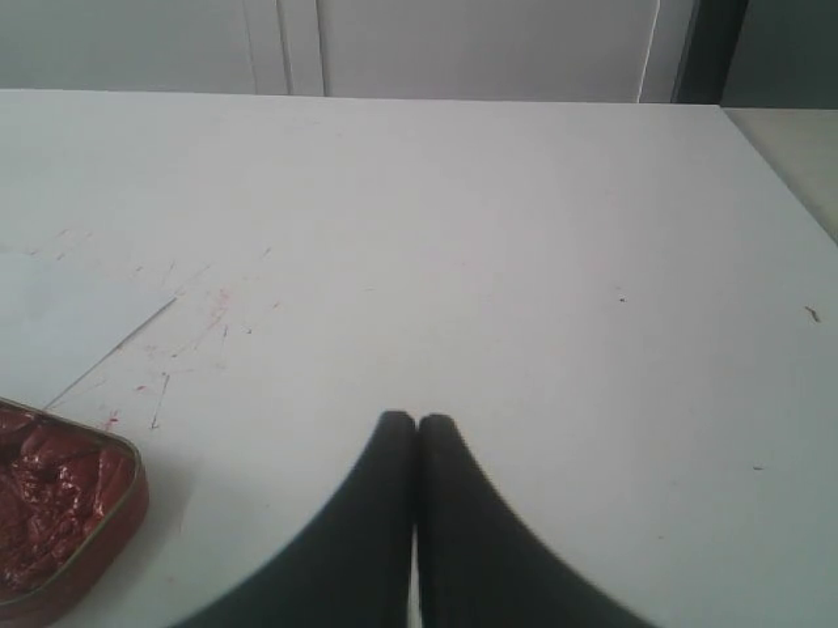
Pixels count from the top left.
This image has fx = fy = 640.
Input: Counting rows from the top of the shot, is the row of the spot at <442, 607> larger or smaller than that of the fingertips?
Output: Larger.
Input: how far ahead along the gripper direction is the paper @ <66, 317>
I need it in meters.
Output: 0.279 meters.
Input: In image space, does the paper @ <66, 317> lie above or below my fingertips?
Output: Above.
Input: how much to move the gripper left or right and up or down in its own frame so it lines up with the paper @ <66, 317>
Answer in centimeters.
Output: 21.8 centimeters to the left, 8.9 centimeters down.
